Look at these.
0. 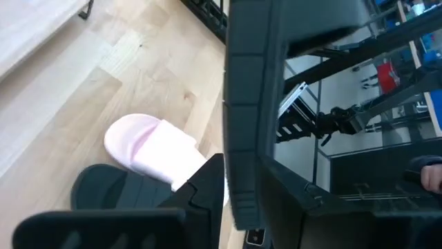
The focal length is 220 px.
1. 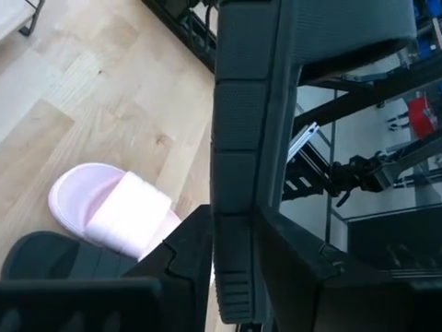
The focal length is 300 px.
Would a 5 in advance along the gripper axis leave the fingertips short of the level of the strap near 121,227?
yes
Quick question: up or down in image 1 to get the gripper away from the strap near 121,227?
up
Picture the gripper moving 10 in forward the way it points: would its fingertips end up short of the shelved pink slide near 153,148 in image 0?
no
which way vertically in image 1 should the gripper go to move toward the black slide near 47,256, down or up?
down
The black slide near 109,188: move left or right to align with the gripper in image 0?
right
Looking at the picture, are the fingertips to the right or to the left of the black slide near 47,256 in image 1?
right
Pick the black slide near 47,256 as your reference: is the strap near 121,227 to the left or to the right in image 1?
right
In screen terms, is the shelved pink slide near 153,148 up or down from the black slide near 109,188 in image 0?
up
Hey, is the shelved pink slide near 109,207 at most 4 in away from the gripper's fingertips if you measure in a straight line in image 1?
no
